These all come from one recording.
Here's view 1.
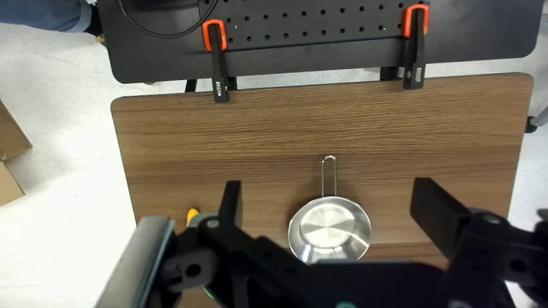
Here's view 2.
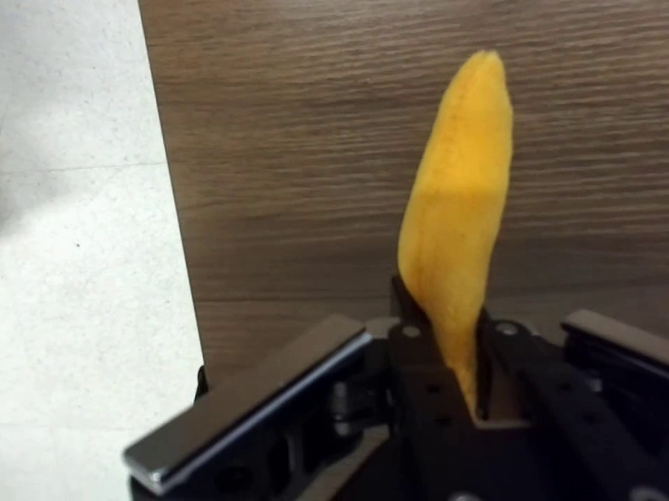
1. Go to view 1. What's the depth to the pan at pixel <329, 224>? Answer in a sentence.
The camera is 0.534 m from the pan at pixel <329, 224>.
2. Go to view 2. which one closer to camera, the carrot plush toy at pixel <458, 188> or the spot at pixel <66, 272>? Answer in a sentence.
Pretty sure it's the carrot plush toy at pixel <458, 188>.
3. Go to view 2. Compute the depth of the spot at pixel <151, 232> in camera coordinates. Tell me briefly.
1.031 m.
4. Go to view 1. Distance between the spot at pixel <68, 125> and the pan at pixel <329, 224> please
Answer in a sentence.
The distance is about 1.137 m.
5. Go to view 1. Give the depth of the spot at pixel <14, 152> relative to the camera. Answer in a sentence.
Its depth is about 1.154 m.
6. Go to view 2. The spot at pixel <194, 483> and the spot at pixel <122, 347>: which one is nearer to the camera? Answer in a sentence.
The spot at pixel <194, 483> is closest.
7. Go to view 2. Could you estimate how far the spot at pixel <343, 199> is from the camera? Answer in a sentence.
It's roughly 0.217 m from the lens.
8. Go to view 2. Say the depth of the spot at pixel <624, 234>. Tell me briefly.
Depth: 0.201 m.
